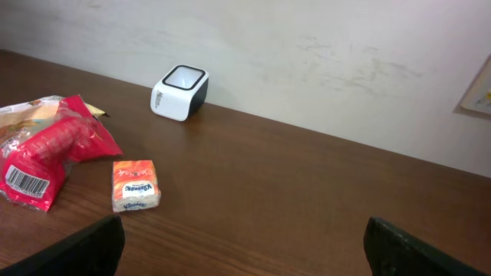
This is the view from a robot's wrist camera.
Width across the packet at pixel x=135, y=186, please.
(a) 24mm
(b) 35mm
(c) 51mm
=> c
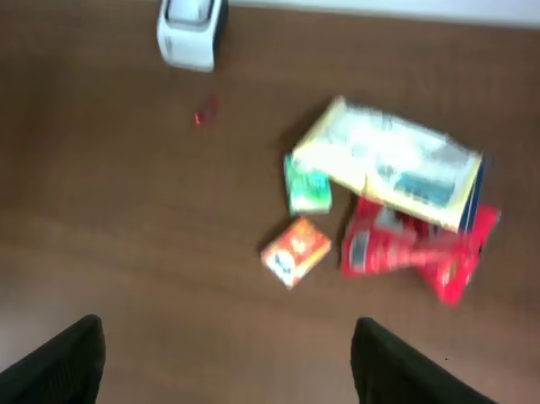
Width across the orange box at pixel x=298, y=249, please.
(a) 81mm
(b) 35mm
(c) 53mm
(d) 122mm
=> c
